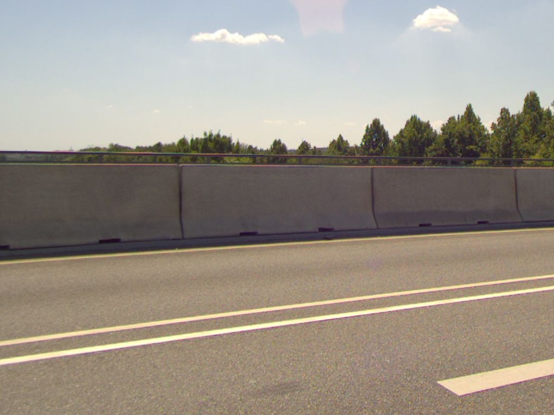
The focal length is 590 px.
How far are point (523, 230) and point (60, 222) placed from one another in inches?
306

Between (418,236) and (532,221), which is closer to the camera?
(418,236)

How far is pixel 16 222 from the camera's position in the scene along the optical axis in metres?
8.73

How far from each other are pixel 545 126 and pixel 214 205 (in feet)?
134

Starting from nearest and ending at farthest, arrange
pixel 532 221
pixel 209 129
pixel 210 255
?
pixel 210 255
pixel 532 221
pixel 209 129

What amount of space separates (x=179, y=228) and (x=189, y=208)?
1.20 feet

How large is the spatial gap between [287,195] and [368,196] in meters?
1.62

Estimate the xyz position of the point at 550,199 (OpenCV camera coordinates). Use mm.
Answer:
(6058, -137, 12329)

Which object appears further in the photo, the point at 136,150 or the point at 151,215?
the point at 136,150

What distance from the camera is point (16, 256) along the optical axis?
817 cm

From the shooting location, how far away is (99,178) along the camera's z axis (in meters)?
9.17

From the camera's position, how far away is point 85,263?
305 inches

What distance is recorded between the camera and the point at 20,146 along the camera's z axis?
11428 mm

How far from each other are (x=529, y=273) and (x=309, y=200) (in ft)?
14.6

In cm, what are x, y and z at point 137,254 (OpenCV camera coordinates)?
(-183, 59, 828)

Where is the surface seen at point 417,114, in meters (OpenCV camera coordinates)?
(18.29, -11.52, 73.86)

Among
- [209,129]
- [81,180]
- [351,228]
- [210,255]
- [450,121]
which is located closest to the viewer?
[210,255]

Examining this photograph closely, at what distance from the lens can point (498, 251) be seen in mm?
8215

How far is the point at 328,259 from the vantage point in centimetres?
791

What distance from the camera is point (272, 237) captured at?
9789 millimetres

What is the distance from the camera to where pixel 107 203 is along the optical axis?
30.2 ft

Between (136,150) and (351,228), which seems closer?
(351,228)

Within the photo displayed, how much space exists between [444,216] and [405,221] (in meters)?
0.95
